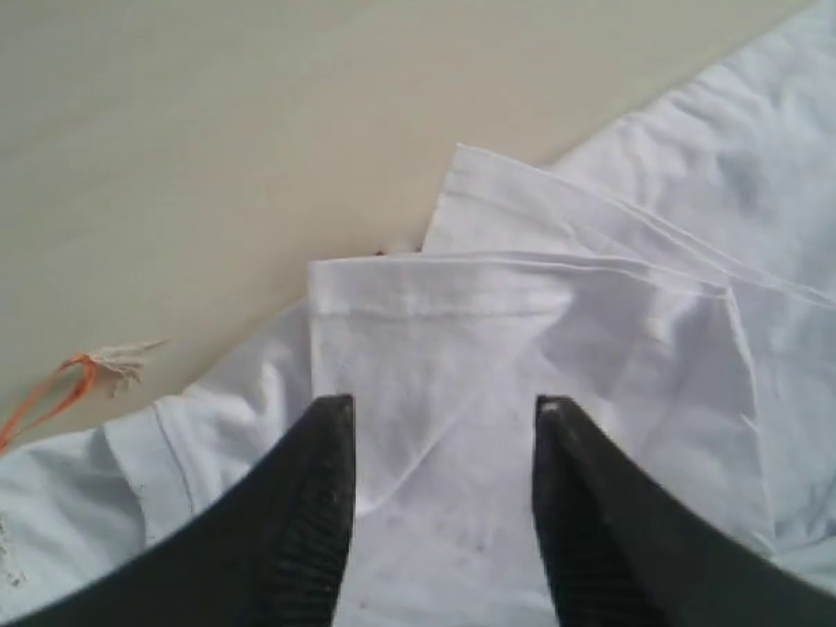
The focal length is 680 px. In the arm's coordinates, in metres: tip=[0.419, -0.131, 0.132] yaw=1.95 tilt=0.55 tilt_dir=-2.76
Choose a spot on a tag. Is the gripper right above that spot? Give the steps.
Tag: pixel (90, 368)
Spot straight below the gripper: (445, 419)
Error right in the image ≈ -0.142 m
Error up in the image ≈ 0.020 m
Image right, in the arm's axes = (cos(yaw), sin(yaw)) = (cos(1.95), sin(1.95)) = (-0.370, 0.929)
Image up, in the arm's axes = (-sin(yaw), cos(yaw)) = (-0.929, -0.370)
Move = error right × image right + error up × image up = -0.142 × (-0.370, 0.929) + 0.020 × (-0.929, -0.370) = (0.034, -0.139) m
New position = tip + move = (0.419, -0.131) + (0.034, -0.139) = (0.453, -0.270) m
Distance to move = √(0.034² + (-0.139)²) = 0.143 m
Lined up (within 0.02 m)? 0.143 ≥ 0.02, so no
